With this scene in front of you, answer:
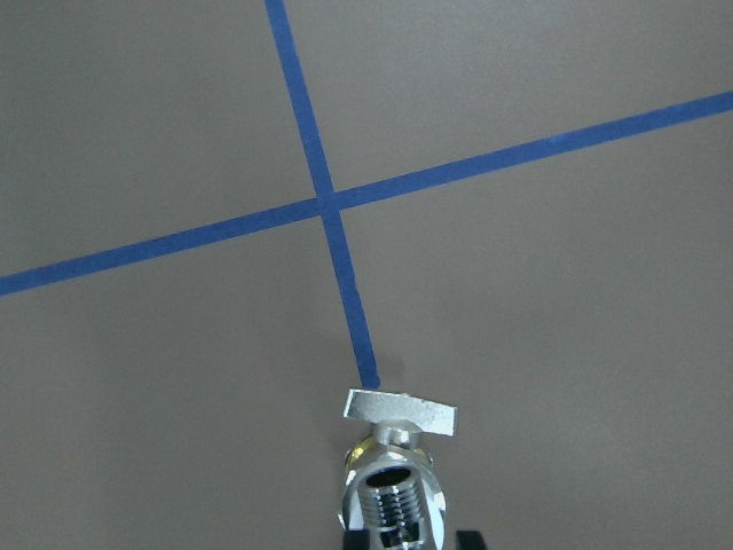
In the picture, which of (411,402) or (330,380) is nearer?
(411,402)

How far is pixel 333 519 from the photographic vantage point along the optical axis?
278 millimetres

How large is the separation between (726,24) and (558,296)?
0.17m

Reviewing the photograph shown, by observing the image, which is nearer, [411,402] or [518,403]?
[411,402]

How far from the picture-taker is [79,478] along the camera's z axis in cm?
28.4

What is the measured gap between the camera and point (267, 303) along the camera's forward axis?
0.28m

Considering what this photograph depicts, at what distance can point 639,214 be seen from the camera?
0.913 ft

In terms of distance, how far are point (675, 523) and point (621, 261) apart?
0.14 meters

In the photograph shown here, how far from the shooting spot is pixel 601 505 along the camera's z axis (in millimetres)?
273

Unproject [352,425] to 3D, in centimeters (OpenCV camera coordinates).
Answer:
(-0.8, 8.1, 27.9)

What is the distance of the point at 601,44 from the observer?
283 millimetres

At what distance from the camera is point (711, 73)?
28.0 cm

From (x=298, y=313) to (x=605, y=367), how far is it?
164 millimetres

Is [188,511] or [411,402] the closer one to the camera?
[411,402]

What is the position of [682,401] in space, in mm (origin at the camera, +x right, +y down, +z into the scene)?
(164, 67, 273)

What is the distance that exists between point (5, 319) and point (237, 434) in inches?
5.65

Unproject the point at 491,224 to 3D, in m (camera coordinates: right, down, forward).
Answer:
(0.066, -0.026, 0.281)

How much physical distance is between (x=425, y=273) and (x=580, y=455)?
0.12 meters

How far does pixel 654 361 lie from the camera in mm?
275

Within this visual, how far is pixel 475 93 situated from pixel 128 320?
0.22 m

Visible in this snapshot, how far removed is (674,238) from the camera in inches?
10.91
